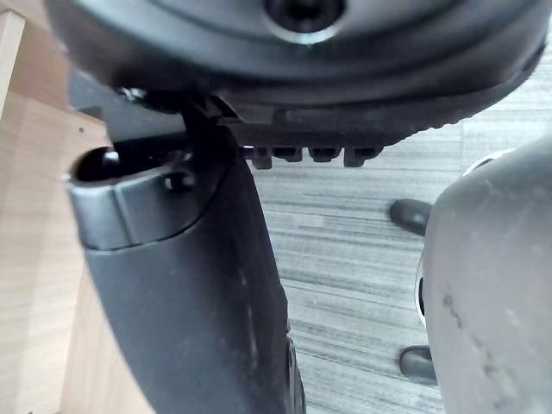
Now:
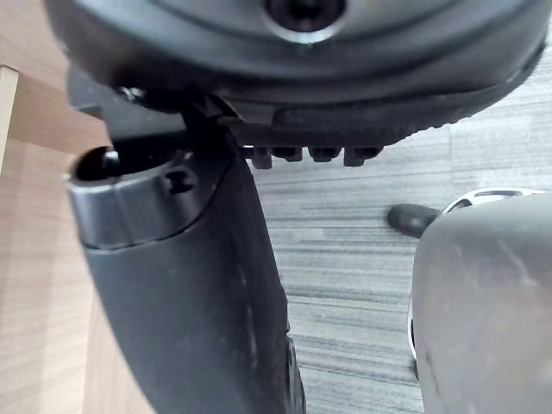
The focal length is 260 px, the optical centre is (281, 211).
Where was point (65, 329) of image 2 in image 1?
[54, 293]
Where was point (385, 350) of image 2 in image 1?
[372, 341]
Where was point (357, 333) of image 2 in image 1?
[346, 322]
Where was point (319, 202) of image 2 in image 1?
[322, 189]
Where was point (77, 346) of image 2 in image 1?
[65, 310]
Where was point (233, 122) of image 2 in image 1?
on the gripper
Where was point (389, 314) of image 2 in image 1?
[380, 306]
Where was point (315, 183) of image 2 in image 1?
[320, 169]
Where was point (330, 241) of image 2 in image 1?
[329, 229]
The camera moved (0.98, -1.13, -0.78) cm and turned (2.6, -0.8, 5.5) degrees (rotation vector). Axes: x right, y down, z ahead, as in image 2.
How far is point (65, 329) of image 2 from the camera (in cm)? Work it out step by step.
In image 1: (54, 293)
Lens distortion: small
Without the rotation = (54, 293) rotated by (-2.6, 0.8, -5.5) degrees = (66, 327)
Shift in y = 327 - 329 = -2 px, too small to triangulate
Depth ≈ 67.4 cm
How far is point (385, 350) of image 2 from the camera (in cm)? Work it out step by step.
In image 1: (372, 341)
Lens distortion: small
Without the rotation = (372, 341) rotated by (-2.6, 0.8, -5.5) degrees = (391, 347)
Shift in x = 391 - 385 = 6 px, too small to triangulate
Depth ≈ 51.5 cm
